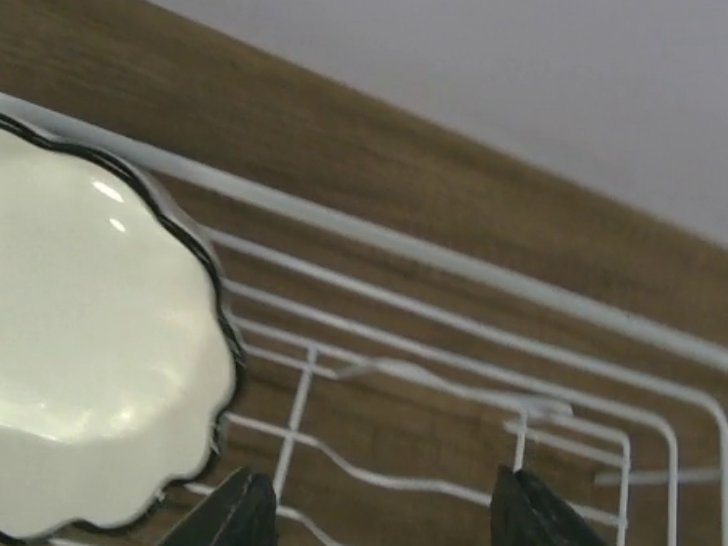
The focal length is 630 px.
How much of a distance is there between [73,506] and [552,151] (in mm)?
314

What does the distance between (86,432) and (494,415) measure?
20.1 centimetres

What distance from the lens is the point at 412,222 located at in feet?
1.164

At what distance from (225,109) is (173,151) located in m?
0.039

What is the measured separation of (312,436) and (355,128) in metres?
0.175

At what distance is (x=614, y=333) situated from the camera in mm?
372

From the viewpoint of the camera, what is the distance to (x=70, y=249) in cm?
19.6

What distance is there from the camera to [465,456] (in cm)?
31.8

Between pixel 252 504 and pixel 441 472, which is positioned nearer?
pixel 252 504

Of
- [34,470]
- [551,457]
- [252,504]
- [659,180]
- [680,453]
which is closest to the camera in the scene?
[252,504]

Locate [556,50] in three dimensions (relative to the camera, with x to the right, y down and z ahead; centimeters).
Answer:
(9.7, -11.1, 31.4)

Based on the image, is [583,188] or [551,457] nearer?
[551,457]

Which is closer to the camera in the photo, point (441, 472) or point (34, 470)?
point (34, 470)

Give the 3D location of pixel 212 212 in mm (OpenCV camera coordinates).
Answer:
(-76, -30, 319)

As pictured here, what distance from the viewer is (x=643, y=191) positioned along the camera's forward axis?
0.396 metres

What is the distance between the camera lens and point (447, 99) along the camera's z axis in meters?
0.364

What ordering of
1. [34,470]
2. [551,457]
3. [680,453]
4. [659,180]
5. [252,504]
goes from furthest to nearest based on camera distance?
1. [659,180]
2. [680,453]
3. [551,457]
4. [34,470]
5. [252,504]

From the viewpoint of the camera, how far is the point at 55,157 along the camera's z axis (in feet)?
0.563

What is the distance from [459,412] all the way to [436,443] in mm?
21

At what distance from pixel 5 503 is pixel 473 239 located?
0.259 m

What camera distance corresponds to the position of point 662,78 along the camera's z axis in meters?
0.314

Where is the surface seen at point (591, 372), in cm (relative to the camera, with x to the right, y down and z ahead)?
(13.1, 5.7, 35.8)

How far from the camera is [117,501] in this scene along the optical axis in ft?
0.687
